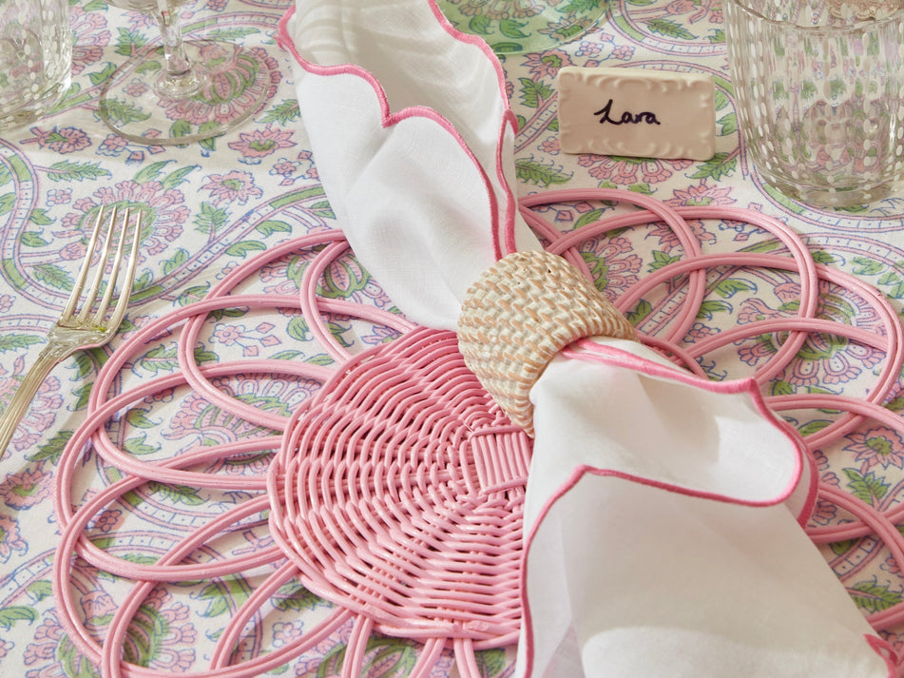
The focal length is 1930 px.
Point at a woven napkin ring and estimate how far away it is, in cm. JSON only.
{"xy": [529, 323], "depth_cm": 62.6}
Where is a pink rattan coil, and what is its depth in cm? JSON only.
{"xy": [407, 493], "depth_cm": 62.9}
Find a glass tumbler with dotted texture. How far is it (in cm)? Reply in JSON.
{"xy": [834, 52], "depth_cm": 68.0}
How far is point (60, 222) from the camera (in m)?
0.763
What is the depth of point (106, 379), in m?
0.691
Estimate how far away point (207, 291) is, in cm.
72.4
